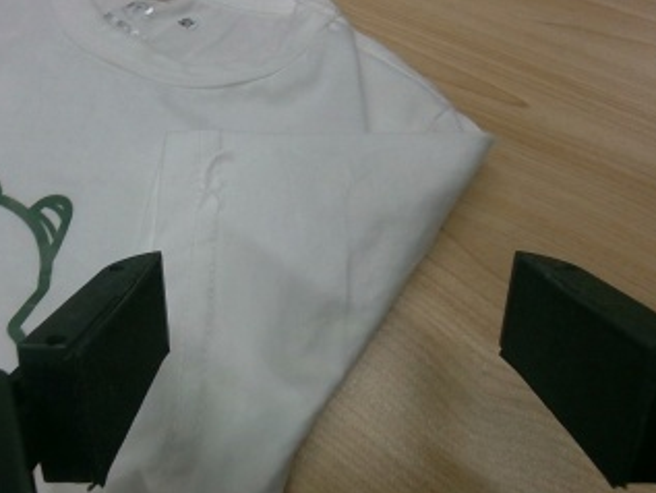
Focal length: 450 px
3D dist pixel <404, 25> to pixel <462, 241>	10.0 cm
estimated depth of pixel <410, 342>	13.5 cm
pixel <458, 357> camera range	13.4 cm
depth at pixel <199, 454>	11.9 cm
